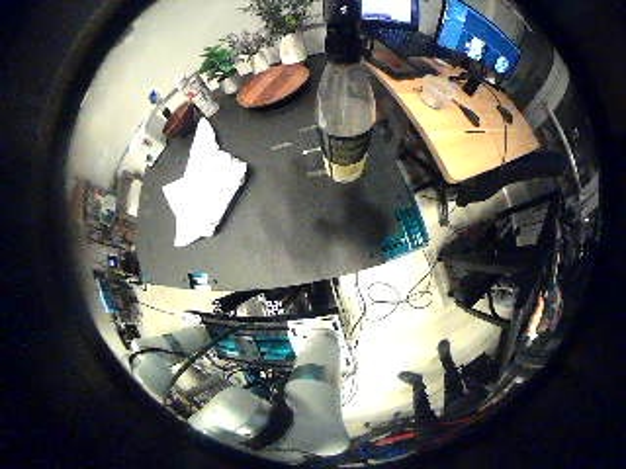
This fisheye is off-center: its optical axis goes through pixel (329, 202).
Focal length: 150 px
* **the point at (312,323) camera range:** 0.288 metres
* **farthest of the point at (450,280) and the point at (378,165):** The point at (450,280)
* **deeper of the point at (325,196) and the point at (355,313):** The point at (355,313)
